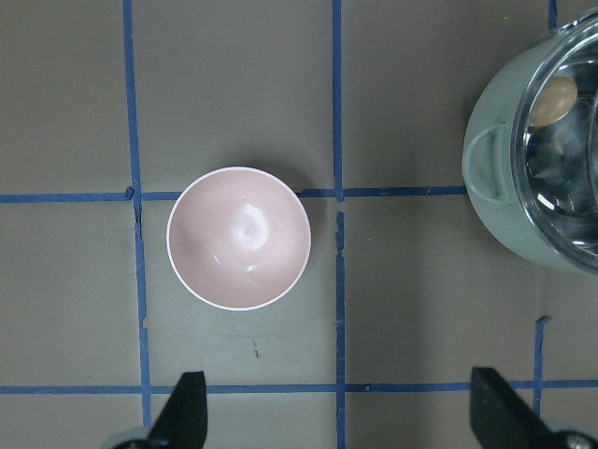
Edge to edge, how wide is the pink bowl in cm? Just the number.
15
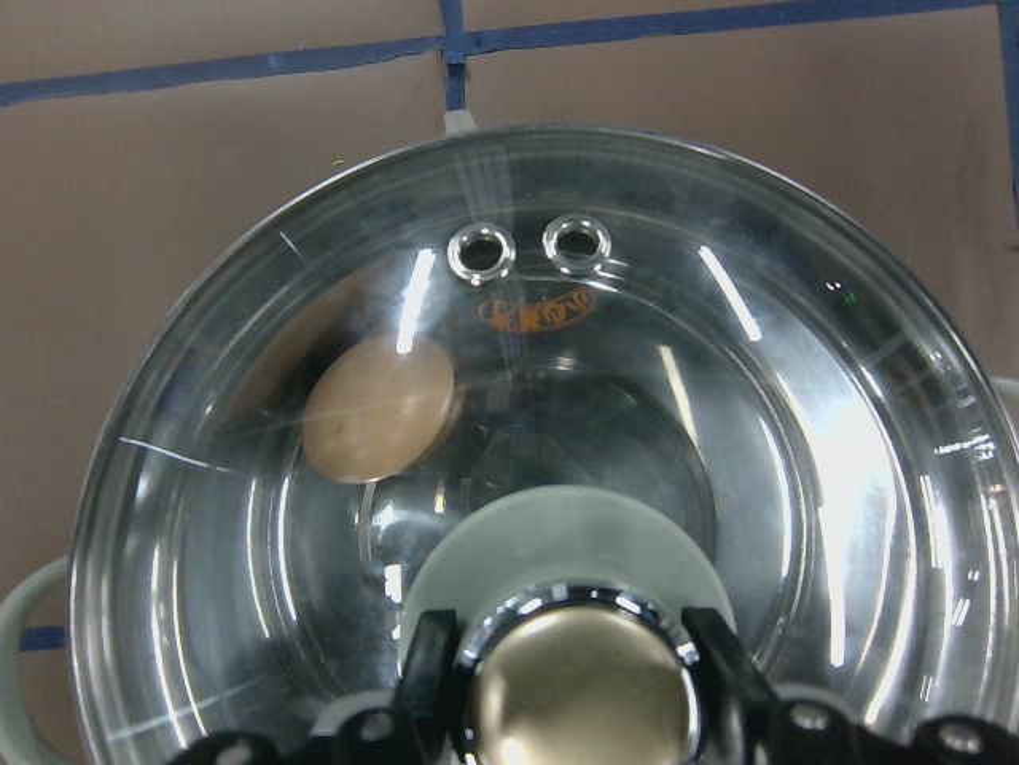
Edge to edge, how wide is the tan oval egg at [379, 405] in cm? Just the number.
4
